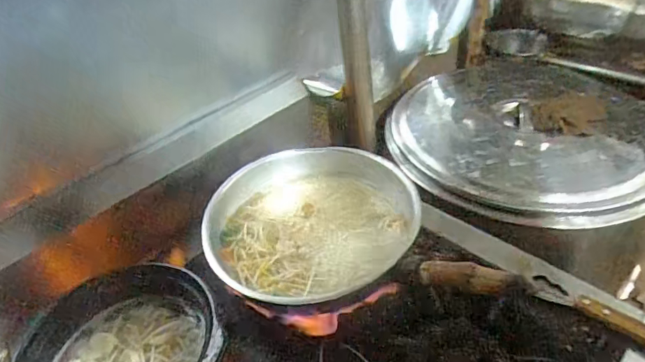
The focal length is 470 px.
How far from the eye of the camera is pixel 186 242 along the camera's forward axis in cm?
77.4

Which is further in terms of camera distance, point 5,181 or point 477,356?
point 5,181

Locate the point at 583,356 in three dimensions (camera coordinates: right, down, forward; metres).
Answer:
(0.318, 0.214, 0.569)

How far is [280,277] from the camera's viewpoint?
640 millimetres

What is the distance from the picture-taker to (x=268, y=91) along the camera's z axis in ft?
2.857

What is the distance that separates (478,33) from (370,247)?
756 millimetres

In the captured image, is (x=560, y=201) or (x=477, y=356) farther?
(x=560, y=201)

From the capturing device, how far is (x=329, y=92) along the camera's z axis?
93.3 centimetres

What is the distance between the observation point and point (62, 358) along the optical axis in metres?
0.564

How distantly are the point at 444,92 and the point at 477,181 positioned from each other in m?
0.319

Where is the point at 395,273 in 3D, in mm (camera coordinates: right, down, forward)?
(95, 121, 608)

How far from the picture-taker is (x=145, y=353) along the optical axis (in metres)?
0.535

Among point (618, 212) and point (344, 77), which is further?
point (344, 77)

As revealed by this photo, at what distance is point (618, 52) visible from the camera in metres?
1.118

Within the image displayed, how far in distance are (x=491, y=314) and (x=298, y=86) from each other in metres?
0.525

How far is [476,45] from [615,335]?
0.840m

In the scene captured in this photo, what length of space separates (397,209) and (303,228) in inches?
5.80

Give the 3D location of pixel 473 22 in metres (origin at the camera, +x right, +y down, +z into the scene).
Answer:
(0.367, -0.384, 1.130)

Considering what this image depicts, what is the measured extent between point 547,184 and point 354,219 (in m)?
0.330

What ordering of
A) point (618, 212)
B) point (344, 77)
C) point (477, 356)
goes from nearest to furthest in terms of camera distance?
1. point (477, 356)
2. point (618, 212)
3. point (344, 77)

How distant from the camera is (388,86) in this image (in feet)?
3.488

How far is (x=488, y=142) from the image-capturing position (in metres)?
0.863

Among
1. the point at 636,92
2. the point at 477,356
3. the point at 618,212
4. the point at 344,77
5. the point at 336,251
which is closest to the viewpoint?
the point at 477,356
